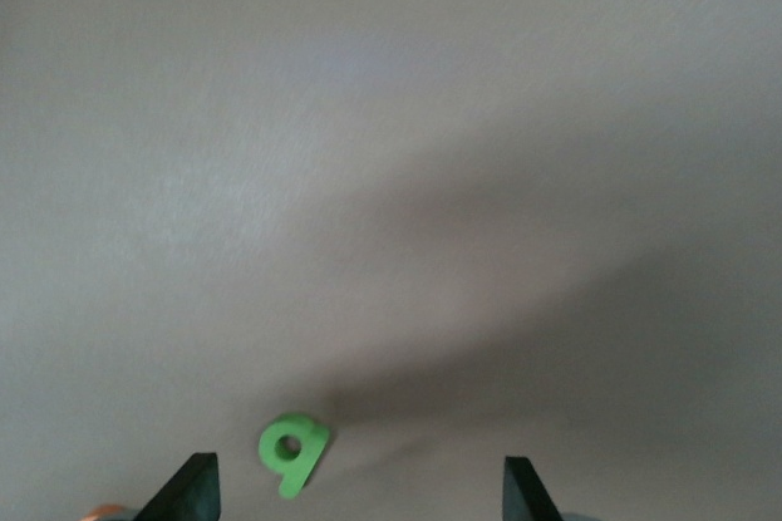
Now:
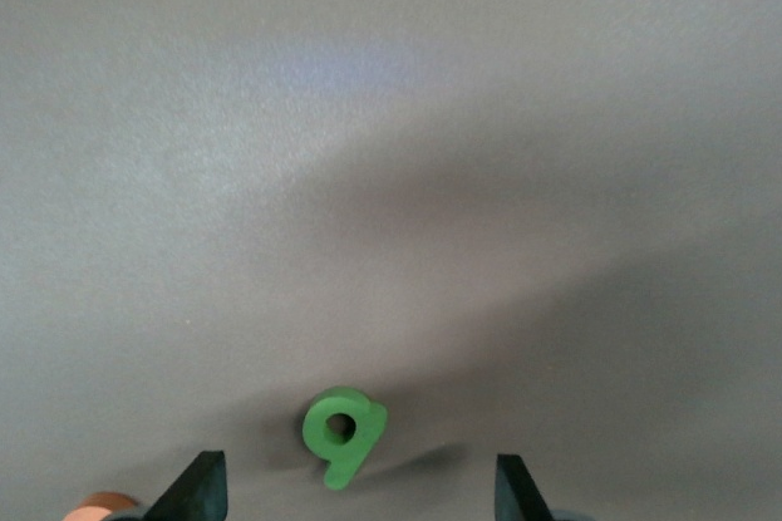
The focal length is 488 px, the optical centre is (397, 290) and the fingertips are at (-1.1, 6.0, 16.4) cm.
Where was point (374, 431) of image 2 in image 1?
[317, 449]
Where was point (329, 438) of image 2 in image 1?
[280, 456]
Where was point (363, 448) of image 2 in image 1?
[308, 464]
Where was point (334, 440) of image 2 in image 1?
[284, 457]
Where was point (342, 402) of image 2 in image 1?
[288, 426]
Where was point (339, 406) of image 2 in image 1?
[287, 429]
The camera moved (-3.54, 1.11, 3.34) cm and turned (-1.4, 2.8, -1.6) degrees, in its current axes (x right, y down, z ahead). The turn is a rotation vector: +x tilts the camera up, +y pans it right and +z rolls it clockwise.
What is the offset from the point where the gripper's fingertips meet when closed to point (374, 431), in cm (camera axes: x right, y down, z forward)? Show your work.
Same point in image 1: (317, 449)
Lens distortion: small
With the camera's turn undone = (317, 449) rotated by (1.4, -2.8, 1.6) degrees = (289, 435)
Parallax in x = 289 − 374 = -85 px
Pixels from centre = 289 − 397 = -108 px
Depth = (focal length × move right − pixels from centre × move ahead) / parallax = (488 × (-3.54) − (-108) × 3.34) / (-85) = (-1727.52 − (-360.72)) / (-85) = -1366.8 / (-85) = 16.1 cm
Right of the camera = (x − centre x) × depth / focal length = (374 − 397) × 16.1 / 488 = -0.8 cm
Down from the camera = (y − centre y) × depth / focal length = (431 − 290) × 16.1 / 488 = 4.7 cm
From the fingertips = (right, down, depth) − fingertips = (-0.8, 4.7, 16.1) − (-1.1, 6.0, 16.4) = (0.3, -1.3, -0.3) cm
Between the fingers? maybe
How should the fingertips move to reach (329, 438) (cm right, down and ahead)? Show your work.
Same point in image 1: (280, 456)
Lens distortion: small
With the camera's turn undone = (280, 456) rotated by (1.4, -2.8, 1.6) degrees = (251, 441)
Parallax in x = 251 − 329 = -78 px
Pixels from centre = 251 − 397 = -146 px
Depth = (focal length × move right − pixels from centre × move ahead) / parallax = (488 × (-3.54) − (-146) × 3.34) / (-78) = (-1727.52 − (-487.64)) / (-78) = -1239.88 / (-78) = 15.9 cm
Right of the camera = (x − centre x) × depth / focal length = (329 − 397) × 15.9 / 488 = -2.2 cm
Down from the camera = (y − centre y) × depth / focal length = (438 − 290) × 15.9 / 488 = 4.8 cm
From the fingertips = (right, down, depth) − fingertips = (-2.2, 4.8, 15.9) − (-1.1, 6.0, 16.4) = (-1.1, -1.2, -0.5) cm
Between the fingers? maybe
